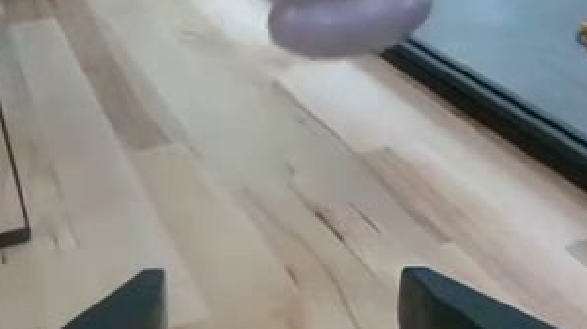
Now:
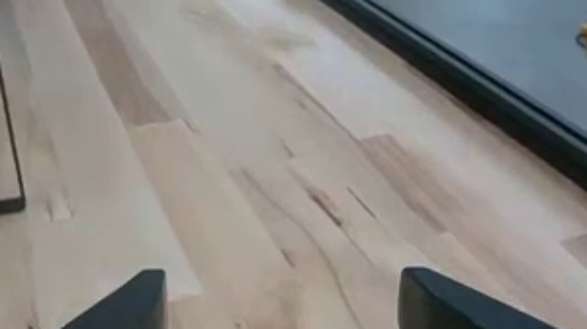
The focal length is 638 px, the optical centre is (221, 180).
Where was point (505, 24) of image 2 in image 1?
[504, 26]
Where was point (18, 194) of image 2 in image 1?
[23, 225]
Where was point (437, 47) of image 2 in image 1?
[433, 57]
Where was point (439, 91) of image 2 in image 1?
[437, 100]
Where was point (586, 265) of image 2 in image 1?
out of view
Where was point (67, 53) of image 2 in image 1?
[67, 81]
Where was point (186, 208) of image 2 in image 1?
[190, 230]
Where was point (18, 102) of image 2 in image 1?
[20, 133]
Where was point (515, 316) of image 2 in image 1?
on the gripper
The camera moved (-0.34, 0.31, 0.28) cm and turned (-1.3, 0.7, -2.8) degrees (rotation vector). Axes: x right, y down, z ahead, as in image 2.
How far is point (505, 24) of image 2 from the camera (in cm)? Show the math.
Match in image 1: (504, 26)
Lens distortion: small
Corrected for the turn = (504, 26) rotated by (1.3, -0.7, 2.8) degrees = (504, 25)
Disparity in x = 504 − 505 = -1 px, too small to triangulate
Depth ≈ 284.8 cm
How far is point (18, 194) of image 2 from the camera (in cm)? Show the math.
Match in image 1: (23, 225)
Lens distortion: small
Corrected for the turn = (23, 225) rotated by (1.3, -0.7, 2.8) degrees = (13, 201)
Disparity in y = 201 − 194 = 7 px, too small to triangulate
Depth ≈ 33.5 cm
